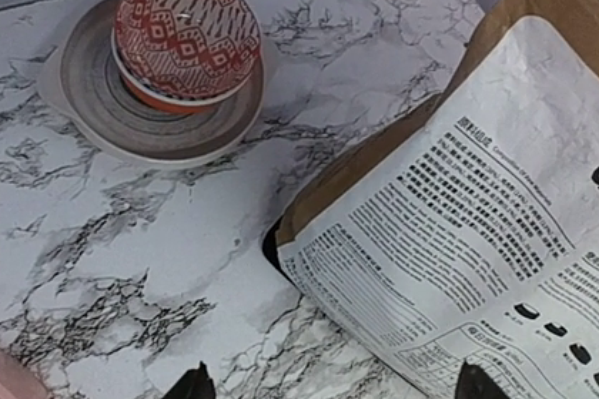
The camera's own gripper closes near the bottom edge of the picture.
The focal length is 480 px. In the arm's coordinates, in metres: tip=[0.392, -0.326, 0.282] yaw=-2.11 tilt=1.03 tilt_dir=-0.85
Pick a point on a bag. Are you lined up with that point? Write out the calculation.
Bag: pixel (546, 228)
Going straight down, the gripper lands at: (169, 388)
Error right in the image ~ 0.142 m
Error up in the image ~ 0.071 m
Image right, in the arm's axes = (cos(yaw), sin(yaw)) = (cos(-2.11), sin(-2.11)) = (-0.513, -0.858)
Image up, in the arm's axes = (-sin(yaw), cos(yaw)) = (0.858, -0.513)
Move = error right * image right + error up * image up = 0.142 * (-0.513, -0.858) + 0.071 * (0.858, -0.513) = (-0.012, -0.158) m
Target = tip + move = (0.392, -0.326) + (-0.012, -0.158) = (0.380, -0.484) m
Distance to move = sqrt((-0.012)**2 + (-0.158)**2) = 0.158 m
Lined up (within 0.02 m)? 0.158 >= 0.02, so no
